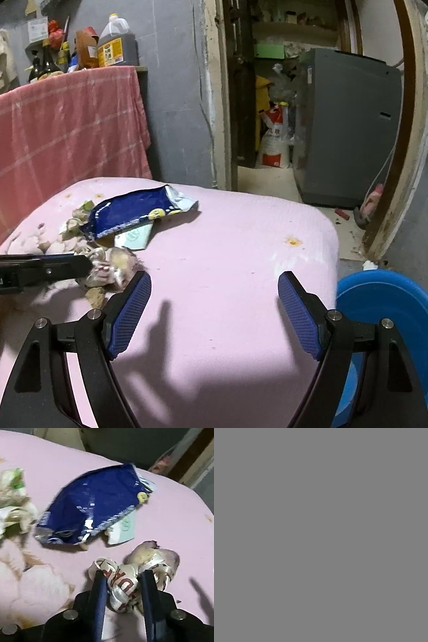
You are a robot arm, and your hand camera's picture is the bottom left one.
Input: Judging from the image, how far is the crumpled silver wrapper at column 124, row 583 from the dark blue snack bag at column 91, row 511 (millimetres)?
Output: 56 millimetres
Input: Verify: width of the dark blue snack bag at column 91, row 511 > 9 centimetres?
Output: No
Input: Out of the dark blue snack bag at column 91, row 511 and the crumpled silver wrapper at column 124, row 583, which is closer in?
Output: The crumpled silver wrapper
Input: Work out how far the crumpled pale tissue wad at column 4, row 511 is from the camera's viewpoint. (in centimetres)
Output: 10.7 centimetres
